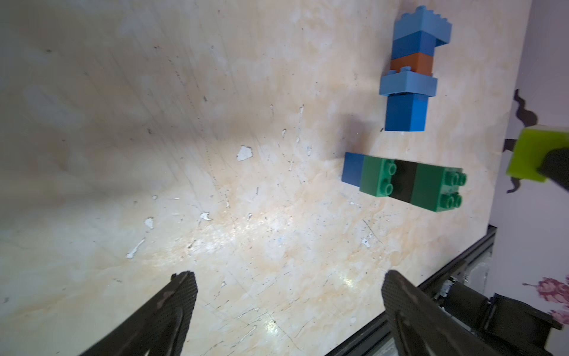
In gripper terms, how much left/right and up/down until the tool tip points at the lime brick at pixel (378, 169)? Report lengths in cm. Leave out the unit. Count right and down as positive. (8, -1)
how far forward must the claw go to be level with the lime brick at pixel (378, 169)
Report lengths in cm. Leave out the unit. 9
